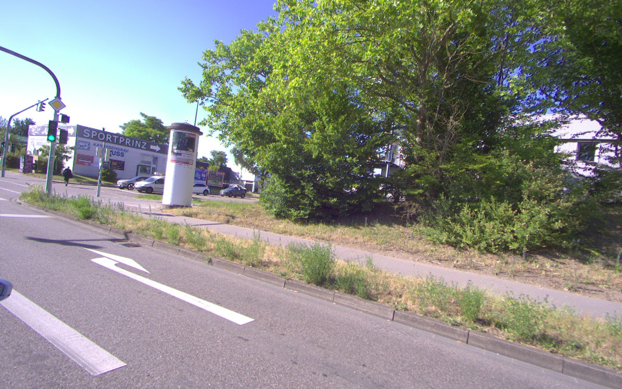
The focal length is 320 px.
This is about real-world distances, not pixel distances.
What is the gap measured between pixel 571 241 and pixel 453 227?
9.88 ft

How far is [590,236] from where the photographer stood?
9247 mm

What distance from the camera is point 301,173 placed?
11535mm

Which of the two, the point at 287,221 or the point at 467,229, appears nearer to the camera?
the point at 467,229

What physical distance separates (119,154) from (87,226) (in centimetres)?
4112

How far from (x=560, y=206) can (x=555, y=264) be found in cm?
157

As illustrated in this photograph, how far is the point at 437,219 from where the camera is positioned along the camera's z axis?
32.0 ft

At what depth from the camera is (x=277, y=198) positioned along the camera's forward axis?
1359cm

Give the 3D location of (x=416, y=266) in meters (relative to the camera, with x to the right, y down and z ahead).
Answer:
(2.61, 1.54, 8.03)

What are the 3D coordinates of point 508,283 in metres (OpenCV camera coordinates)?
(4.41, 1.74, 7.18)

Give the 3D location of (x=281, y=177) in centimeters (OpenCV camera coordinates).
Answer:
(-122, -97, 1240)

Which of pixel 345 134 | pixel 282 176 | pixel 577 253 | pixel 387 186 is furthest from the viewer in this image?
pixel 387 186

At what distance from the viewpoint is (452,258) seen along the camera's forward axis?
27.3ft

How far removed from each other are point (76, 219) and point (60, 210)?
197cm

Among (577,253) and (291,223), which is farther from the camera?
(291,223)

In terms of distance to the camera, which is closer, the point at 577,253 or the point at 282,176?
the point at 577,253

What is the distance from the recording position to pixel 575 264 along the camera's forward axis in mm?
8208

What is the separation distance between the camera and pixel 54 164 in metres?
37.4

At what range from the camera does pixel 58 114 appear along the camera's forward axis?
15414mm

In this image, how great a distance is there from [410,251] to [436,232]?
155 centimetres

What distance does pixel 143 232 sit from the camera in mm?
8745

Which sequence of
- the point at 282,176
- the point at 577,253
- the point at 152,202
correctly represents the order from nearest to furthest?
the point at 577,253
the point at 282,176
the point at 152,202

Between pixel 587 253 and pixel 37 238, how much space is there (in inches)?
534
